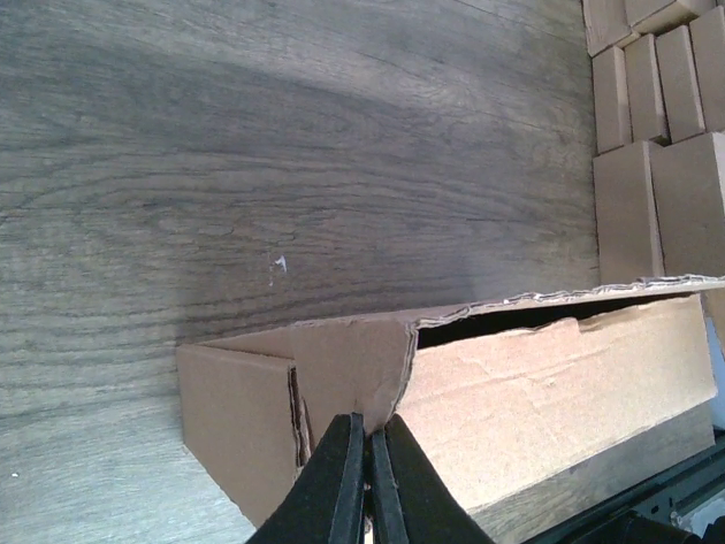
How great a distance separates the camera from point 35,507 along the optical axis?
233 mm

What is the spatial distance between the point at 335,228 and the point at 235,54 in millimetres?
145

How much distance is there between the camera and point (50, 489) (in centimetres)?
23.7

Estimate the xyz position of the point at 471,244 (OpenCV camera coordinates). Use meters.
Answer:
(0.102, -0.026, 0.421)

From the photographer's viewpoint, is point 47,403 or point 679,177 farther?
point 679,177

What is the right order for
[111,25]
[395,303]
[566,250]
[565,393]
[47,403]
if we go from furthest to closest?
1. [566,250]
2. [395,303]
3. [111,25]
4. [47,403]
5. [565,393]

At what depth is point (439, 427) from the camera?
0.144m

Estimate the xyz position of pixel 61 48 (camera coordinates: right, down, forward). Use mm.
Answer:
(-181, -134, 269)

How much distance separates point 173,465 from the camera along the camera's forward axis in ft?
0.882

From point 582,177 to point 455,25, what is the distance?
231mm

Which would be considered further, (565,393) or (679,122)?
(679,122)

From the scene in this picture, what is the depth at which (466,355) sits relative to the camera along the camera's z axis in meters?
0.154

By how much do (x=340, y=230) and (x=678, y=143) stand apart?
38.4cm

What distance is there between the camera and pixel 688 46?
0.501 m

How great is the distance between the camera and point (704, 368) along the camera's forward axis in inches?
9.59

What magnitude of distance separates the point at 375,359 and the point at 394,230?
0.279 meters

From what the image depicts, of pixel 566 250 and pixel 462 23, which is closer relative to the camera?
pixel 462 23

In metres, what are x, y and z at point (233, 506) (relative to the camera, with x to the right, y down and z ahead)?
(-0.082, 0.150, 0.284)

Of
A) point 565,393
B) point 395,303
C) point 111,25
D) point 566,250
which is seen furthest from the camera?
point 566,250

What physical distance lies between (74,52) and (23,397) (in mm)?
203

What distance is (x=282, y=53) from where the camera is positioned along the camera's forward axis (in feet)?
1.137

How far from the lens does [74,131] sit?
26.6 cm

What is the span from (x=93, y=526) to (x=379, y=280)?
0.789 ft
